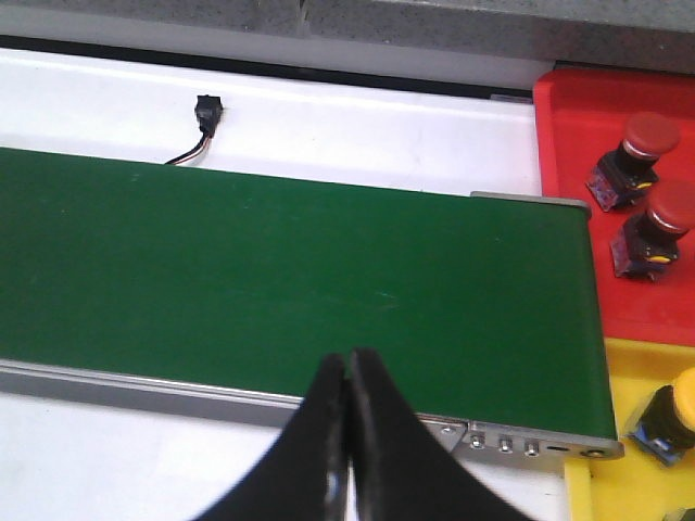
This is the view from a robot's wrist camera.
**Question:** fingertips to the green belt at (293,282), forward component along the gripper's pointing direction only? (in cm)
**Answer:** 19.6 cm

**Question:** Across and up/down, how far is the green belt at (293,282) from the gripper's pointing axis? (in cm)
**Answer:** Left by 3.5 cm, down by 6.2 cm

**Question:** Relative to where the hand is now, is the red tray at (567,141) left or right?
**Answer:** Right

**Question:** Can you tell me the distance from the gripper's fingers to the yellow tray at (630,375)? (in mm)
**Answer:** 308 mm

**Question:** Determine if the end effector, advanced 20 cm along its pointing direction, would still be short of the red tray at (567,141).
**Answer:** Yes

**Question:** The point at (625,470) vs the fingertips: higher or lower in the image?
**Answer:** Lower

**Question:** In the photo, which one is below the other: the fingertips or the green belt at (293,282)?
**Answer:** The fingertips

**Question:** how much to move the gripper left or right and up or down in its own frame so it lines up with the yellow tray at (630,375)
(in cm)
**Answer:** Right by 18.4 cm, down by 13.3 cm

